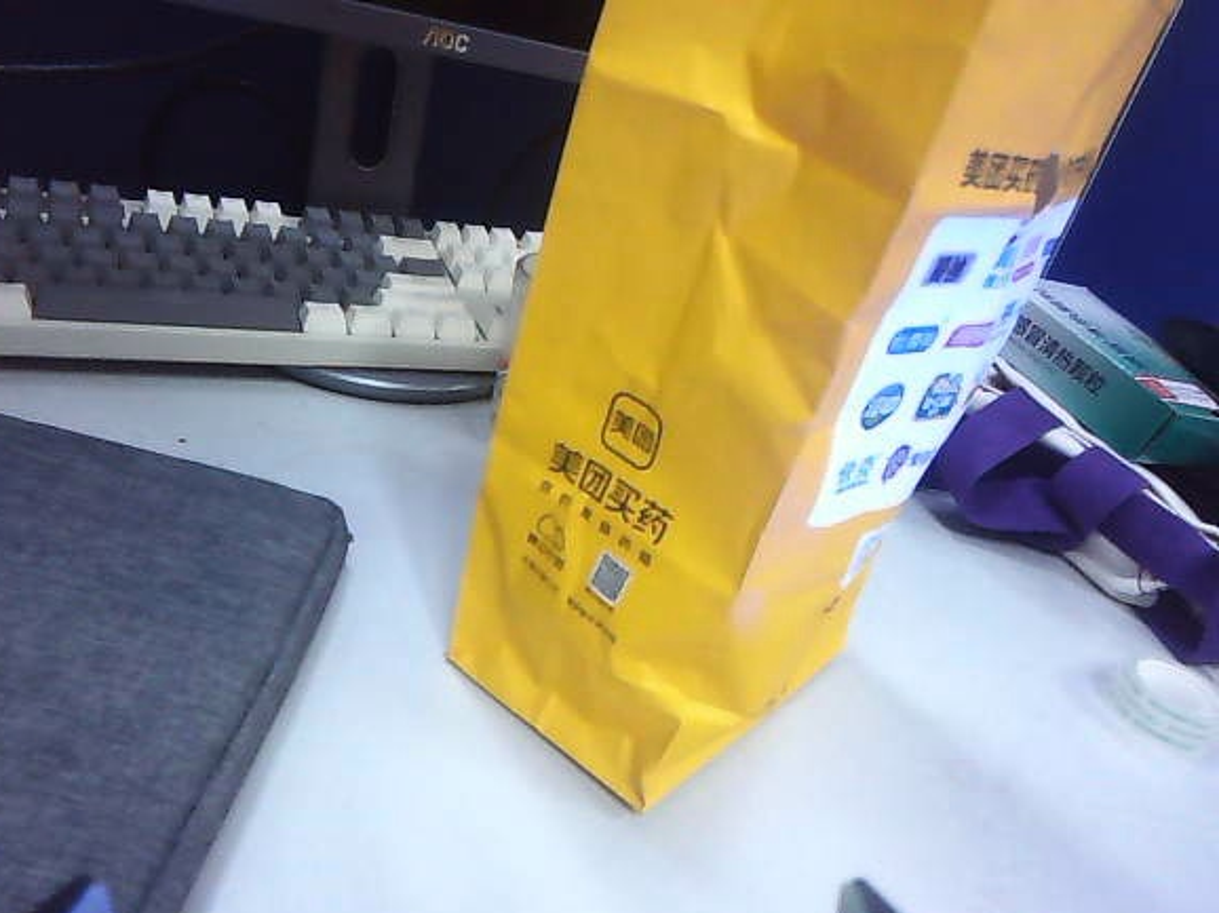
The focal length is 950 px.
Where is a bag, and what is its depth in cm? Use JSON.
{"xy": [756, 380], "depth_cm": 23.5}
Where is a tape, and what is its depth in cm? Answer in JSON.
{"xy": [1167, 698], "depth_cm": 42.9}
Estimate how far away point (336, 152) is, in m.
0.577
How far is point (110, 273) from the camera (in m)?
0.468
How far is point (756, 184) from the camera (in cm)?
22.5
